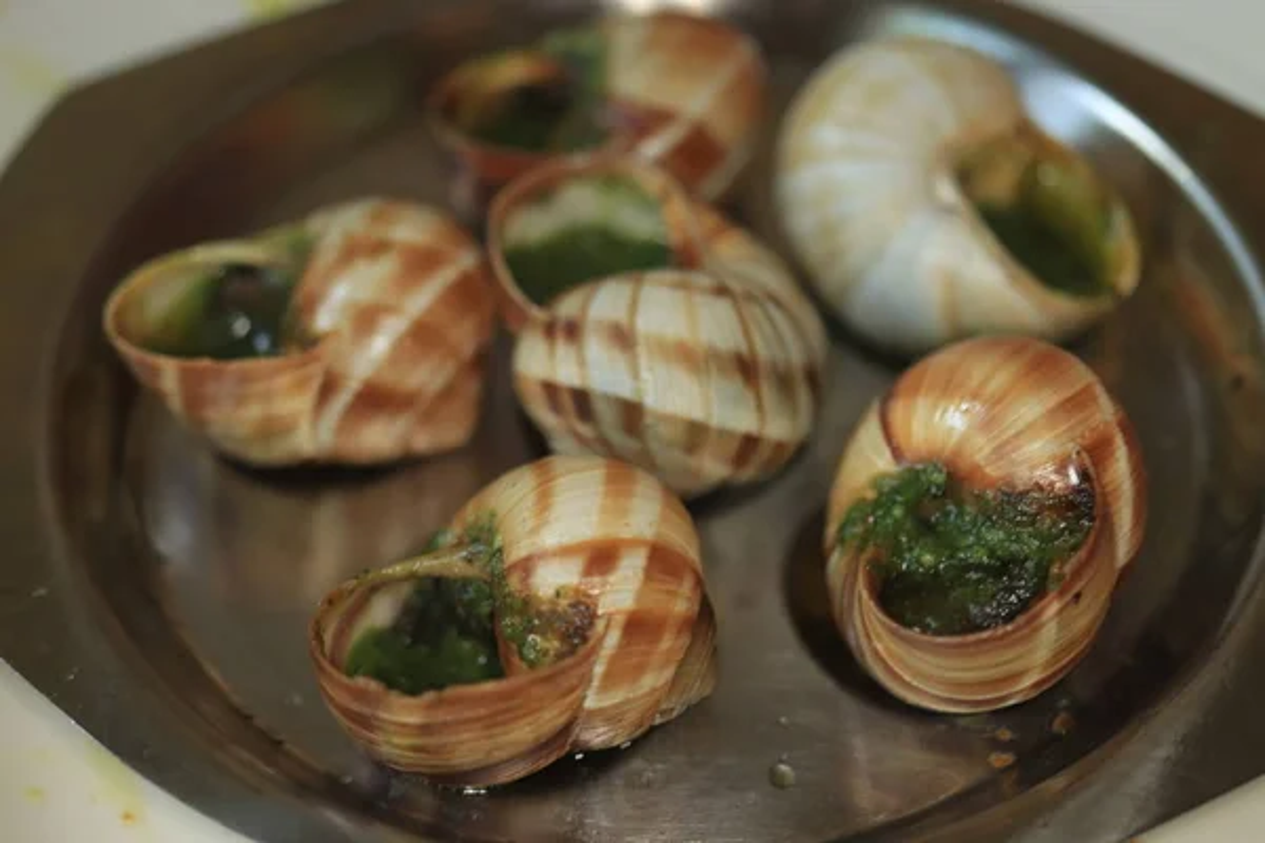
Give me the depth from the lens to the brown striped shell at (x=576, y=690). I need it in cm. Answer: 18.1 cm
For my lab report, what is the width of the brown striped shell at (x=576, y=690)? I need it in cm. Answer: 3.7 cm
